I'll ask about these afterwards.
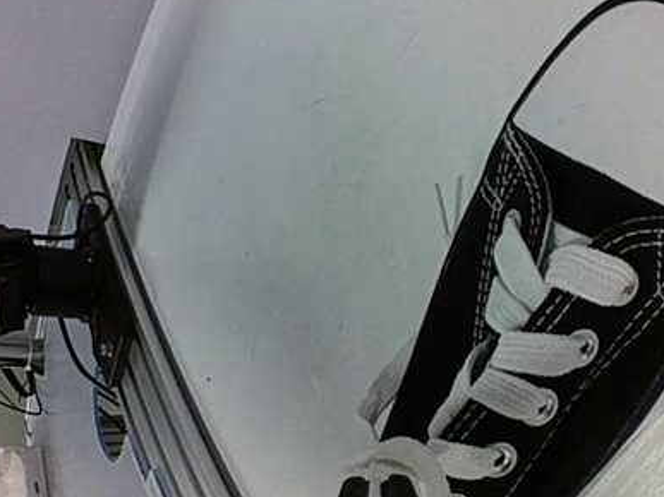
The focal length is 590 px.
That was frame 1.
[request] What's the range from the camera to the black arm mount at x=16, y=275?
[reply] 0.440 meters
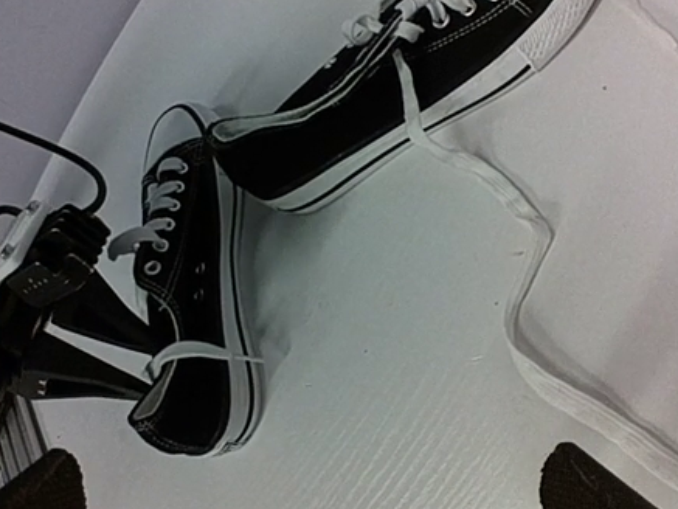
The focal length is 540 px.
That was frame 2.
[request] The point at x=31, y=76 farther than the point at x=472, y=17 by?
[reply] 0.357 meters
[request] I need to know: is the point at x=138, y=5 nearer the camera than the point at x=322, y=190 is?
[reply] No
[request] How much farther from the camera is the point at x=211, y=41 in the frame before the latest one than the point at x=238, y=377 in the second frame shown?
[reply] 0.121 meters
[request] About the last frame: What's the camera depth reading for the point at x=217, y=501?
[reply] 0.298 meters
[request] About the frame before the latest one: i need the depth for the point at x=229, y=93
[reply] 0.380 meters
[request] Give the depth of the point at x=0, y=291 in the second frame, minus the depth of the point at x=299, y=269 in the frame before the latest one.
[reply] -0.078 meters
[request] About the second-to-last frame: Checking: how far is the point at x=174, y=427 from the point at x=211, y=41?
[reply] 0.276 meters
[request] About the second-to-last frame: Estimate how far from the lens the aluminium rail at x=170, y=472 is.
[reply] 0.380 meters
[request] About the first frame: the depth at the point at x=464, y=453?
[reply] 0.130 meters
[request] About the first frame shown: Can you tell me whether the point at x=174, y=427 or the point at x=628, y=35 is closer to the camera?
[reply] The point at x=628, y=35
